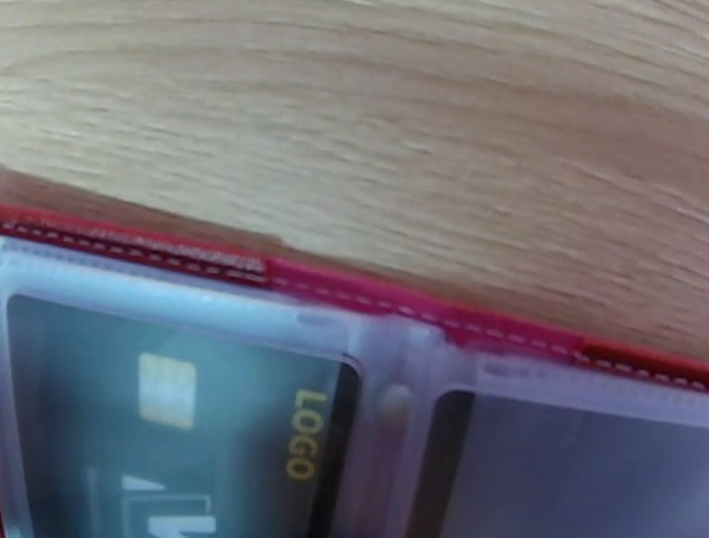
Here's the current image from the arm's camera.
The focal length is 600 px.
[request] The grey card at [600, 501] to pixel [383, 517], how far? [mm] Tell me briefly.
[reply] ~32 millimeters
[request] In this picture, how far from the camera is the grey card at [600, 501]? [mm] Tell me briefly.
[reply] Roughly 75 millimeters.
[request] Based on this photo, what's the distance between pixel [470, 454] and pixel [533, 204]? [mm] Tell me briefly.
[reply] I'd say 33 millimeters.
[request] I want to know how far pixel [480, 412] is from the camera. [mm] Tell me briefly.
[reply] 75 millimeters, roughly.
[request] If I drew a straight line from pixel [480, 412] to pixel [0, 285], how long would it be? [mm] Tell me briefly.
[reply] Around 75 millimeters, point to point.
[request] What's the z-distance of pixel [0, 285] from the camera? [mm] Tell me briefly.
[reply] 83 millimeters, roughly.
